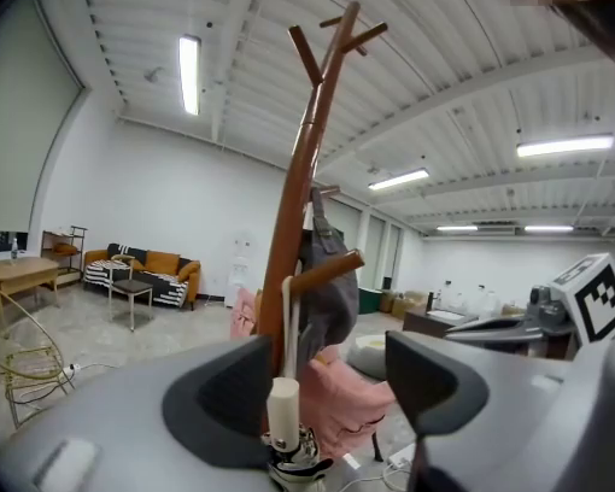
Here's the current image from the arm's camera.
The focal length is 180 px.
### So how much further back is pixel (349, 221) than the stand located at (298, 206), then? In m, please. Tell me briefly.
Close to 4.03 m.

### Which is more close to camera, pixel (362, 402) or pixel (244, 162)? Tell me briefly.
Pixel (362, 402), by the look of it.

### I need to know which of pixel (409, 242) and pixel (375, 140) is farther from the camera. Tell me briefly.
I think pixel (409, 242).

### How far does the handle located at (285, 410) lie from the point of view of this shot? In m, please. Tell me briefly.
Close to 0.14 m.

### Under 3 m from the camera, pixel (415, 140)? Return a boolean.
True

